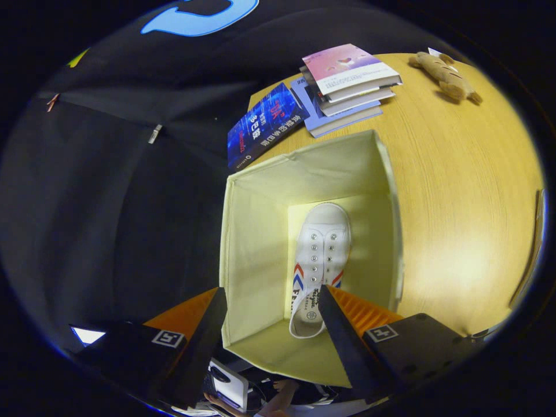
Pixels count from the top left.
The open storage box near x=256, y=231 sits 11.2 inches from the camera.
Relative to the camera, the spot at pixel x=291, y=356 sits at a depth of 6.9 inches.
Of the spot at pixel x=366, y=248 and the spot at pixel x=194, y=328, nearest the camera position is the spot at pixel x=194, y=328.
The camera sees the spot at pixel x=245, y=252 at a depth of 10.2 inches.
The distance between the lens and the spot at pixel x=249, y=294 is 10.0 inches.
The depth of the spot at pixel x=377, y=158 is 7.0 inches.
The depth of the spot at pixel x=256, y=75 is 22.2 inches.
